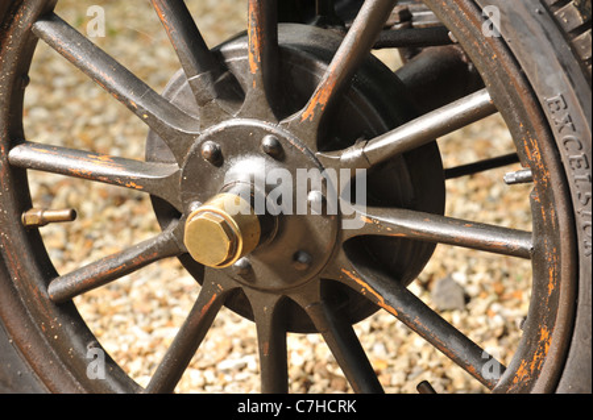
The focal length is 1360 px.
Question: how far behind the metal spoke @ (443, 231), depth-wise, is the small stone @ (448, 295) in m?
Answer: 0.65 m

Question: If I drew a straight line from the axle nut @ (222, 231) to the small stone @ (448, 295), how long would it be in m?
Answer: 0.69 m

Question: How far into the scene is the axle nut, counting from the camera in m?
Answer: 1.20 m

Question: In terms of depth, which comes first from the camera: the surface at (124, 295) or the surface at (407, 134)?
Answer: the surface at (407, 134)

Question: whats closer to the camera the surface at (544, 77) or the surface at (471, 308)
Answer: the surface at (544, 77)

